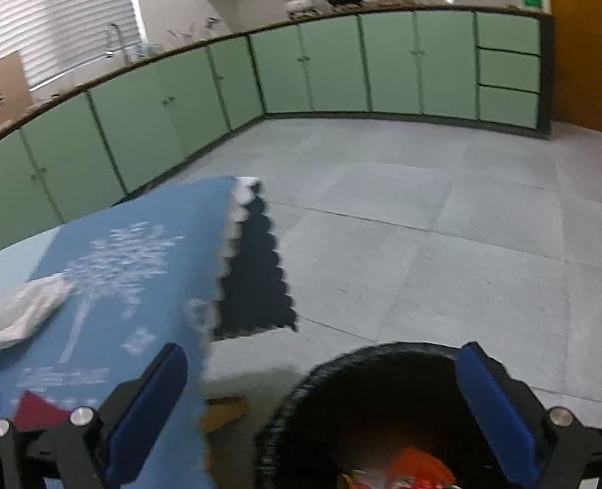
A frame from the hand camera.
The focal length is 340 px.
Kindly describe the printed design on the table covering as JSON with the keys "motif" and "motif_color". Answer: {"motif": "tree", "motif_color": "white"}
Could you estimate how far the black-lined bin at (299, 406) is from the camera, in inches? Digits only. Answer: 15.5
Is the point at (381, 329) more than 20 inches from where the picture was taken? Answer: Yes
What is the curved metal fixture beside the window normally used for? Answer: It is a tap, which is normally used to dispense water.
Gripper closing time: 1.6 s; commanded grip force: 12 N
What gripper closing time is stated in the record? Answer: 1.6 s
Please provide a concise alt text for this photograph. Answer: A gripper's view of a kitchen with green cabinets, a table with a blue covering, and a black bin on a tiled floor.
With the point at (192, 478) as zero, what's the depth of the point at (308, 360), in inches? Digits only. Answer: 24.6
